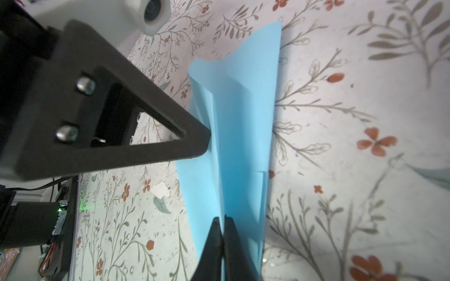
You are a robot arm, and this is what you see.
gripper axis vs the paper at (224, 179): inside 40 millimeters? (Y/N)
Y.
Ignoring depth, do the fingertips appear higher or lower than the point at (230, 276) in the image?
Higher.
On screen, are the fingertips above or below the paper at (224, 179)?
Below.
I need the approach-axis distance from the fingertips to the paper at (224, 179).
Approx. 2.0 centimeters.
